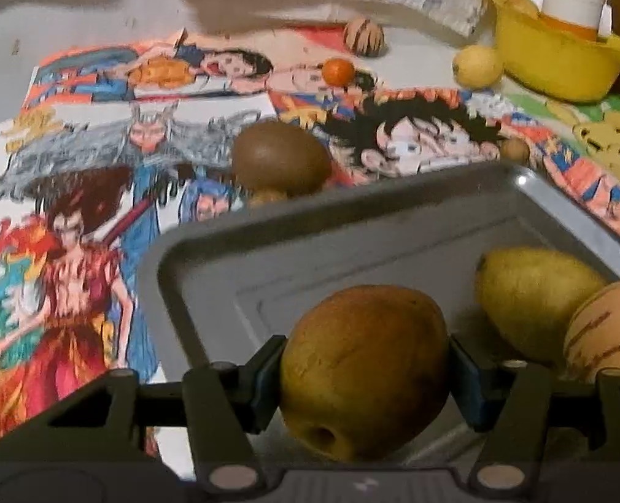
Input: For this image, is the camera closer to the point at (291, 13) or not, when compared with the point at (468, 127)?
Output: no
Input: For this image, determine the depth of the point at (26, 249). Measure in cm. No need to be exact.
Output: 24 cm
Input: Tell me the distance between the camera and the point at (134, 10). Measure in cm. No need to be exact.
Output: 44 cm
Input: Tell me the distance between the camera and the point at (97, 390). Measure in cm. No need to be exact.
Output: 9 cm
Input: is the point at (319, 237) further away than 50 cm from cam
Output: no
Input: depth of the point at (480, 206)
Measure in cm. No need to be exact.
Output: 31 cm
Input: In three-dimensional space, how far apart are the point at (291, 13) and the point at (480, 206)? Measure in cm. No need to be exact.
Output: 34 cm
